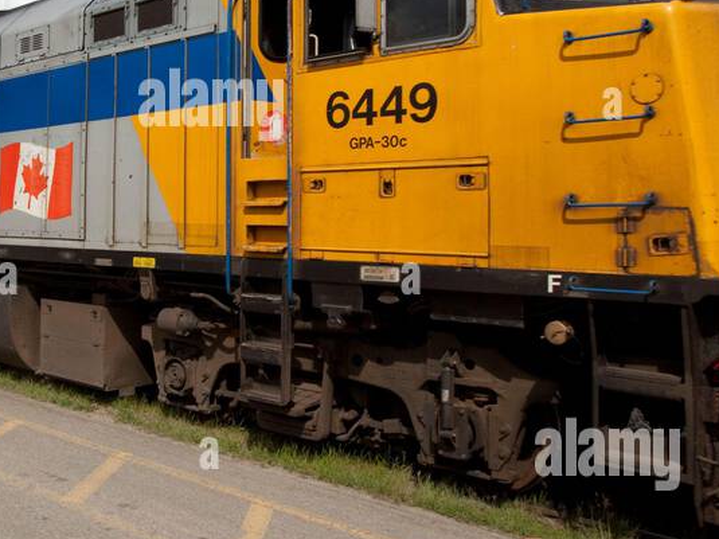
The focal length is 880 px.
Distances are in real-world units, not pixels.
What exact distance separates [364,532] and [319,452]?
5.72 ft

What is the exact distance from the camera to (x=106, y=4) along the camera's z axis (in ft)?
28.0

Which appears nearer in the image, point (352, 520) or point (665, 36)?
point (665, 36)

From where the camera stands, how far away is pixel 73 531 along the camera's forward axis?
550 cm

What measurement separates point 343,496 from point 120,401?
138 inches

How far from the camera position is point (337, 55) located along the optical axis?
6.41 m

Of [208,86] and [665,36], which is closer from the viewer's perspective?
[665,36]

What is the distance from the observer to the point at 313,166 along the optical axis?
663 centimetres

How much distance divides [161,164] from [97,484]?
287 cm

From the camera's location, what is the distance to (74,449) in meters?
7.40

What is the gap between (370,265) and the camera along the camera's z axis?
6.22m

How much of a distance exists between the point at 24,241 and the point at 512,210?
19.8ft

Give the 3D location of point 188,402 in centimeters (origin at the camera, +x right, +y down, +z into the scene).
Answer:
(-169, 129, 864)

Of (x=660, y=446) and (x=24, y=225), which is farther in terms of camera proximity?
(x=24, y=225)

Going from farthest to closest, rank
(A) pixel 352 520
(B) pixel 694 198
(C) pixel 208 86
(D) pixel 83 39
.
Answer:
(D) pixel 83 39 → (C) pixel 208 86 → (A) pixel 352 520 → (B) pixel 694 198

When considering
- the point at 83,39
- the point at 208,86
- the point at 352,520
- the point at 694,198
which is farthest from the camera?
the point at 83,39

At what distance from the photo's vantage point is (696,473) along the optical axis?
531 cm

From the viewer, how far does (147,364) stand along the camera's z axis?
9.23 m

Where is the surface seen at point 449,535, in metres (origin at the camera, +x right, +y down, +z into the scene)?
(0.52, 1.65, 5.95)

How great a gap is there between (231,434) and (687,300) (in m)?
4.27

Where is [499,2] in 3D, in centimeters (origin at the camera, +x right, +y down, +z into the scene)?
(87, -170, 564)

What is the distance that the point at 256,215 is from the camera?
23.0 ft

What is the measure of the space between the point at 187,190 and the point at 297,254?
57.4 inches
